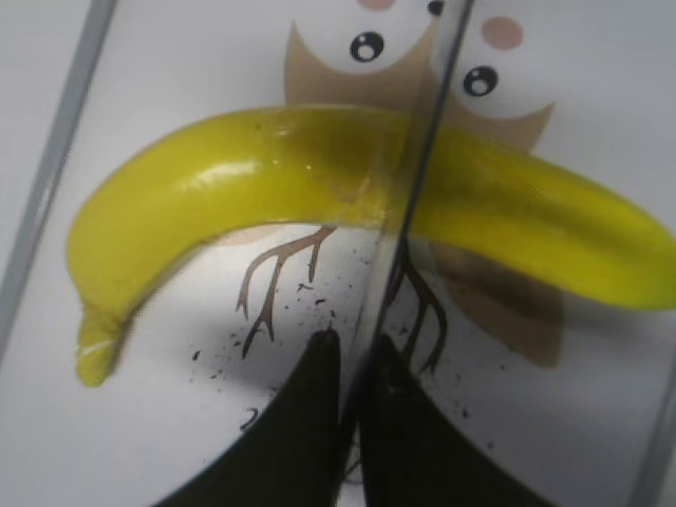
Prompt: How long would a straight line from the point at [466, 424] to the point at [225, 432] be, in metres? Just the number.
Response: 0.081

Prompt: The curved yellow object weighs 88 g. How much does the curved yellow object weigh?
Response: 88 g

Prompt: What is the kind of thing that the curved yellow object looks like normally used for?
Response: It is normally eaten as food.

Prompt: What is the true 3D distance from the point at [453, 343] to the point at [484, 164], in metres? Just the number.
Response: 0.064

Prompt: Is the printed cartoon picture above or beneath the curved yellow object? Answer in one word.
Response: Beneath

Prompt: Report the depth value at the point at [112, 221]. Use metres. Just the number.
Response: 0.143

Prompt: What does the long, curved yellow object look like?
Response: A banana

Prompt: distance from the spot seen at [421, 136] to the point at [467, 305], in metres? Just the number.
Response: 0.062

